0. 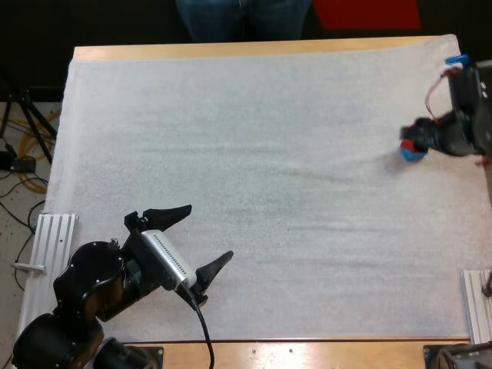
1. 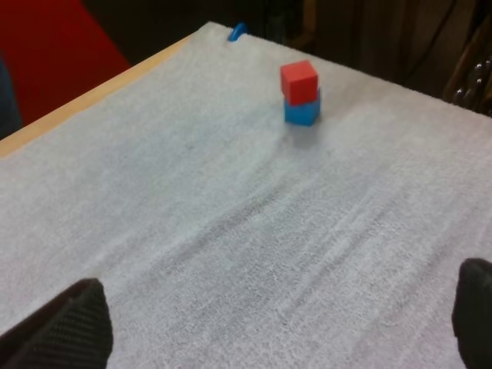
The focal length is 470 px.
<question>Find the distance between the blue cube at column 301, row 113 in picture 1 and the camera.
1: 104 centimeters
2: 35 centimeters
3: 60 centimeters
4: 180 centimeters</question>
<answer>3</answer>
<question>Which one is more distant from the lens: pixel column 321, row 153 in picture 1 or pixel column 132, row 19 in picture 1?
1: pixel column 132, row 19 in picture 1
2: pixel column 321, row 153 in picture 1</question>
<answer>1</answer>
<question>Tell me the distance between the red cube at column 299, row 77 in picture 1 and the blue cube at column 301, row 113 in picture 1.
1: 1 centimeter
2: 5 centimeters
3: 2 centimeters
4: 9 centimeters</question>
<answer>2</answer>
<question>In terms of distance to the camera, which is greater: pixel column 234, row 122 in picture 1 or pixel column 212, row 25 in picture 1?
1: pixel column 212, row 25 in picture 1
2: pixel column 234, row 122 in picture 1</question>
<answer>1</answer>
